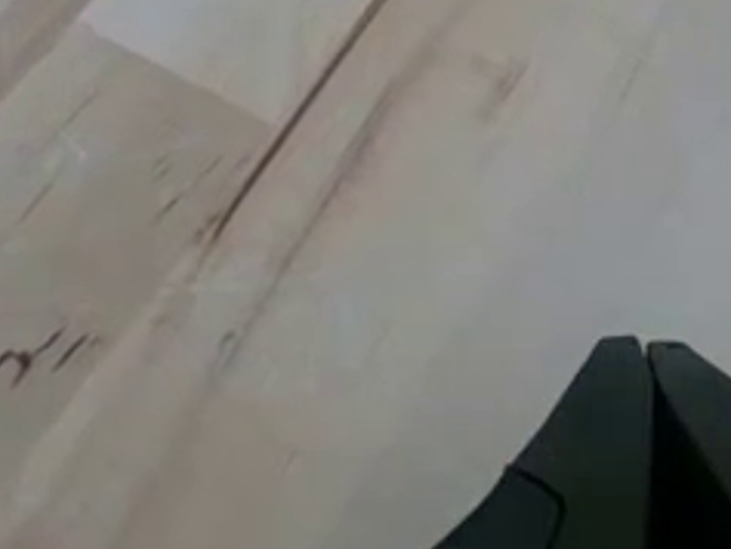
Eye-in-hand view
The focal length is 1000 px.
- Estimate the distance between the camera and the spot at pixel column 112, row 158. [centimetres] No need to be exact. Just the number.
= 17
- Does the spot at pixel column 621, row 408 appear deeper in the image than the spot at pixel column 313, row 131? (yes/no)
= no
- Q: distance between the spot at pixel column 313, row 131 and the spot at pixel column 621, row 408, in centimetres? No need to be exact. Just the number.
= 10
